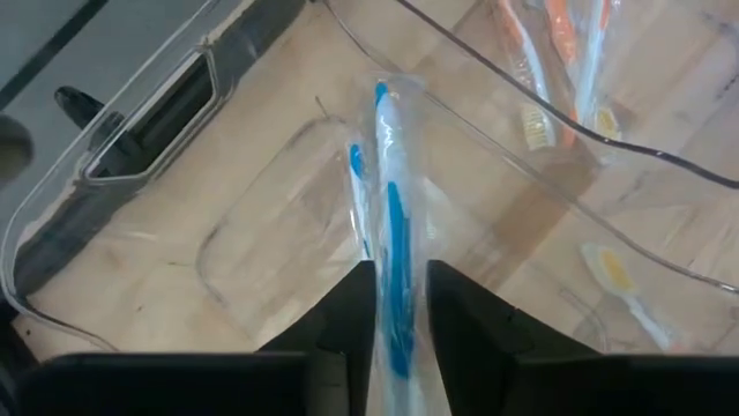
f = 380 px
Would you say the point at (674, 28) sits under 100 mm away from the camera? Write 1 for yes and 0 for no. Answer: 0
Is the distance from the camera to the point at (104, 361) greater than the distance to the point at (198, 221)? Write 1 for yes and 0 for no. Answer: 0
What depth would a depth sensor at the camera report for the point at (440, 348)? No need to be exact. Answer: 90 mm
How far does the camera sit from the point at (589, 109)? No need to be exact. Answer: 203 mm
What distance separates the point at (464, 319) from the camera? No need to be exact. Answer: 74 mm
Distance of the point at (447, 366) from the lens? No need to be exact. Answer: 86 mm
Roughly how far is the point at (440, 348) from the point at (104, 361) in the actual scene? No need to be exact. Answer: 72 mm
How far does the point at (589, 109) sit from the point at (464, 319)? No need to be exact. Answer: 181 mm
